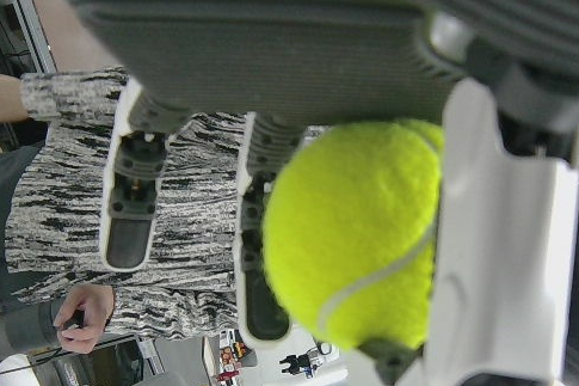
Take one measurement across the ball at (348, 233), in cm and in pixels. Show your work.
Real size ≈ 4.3 cm
Edge pixels: (339, 345), (358, 124)
Size in pixels = sqrt((358 - 339)^2 + (345 - 124)^2) = 222 px
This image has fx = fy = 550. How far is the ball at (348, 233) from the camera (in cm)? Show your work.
Distance = focal length * real size / size in pixels = 550 * 4.3 / 222 = 10.7 cm
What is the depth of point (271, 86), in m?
0.10
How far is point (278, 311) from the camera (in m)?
0.20
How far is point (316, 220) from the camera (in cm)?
10.4
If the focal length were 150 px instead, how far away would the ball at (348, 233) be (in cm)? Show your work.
Distance = focal length * real size / size in pixels = 150 * 4.3 / 222 = 2.9 cm
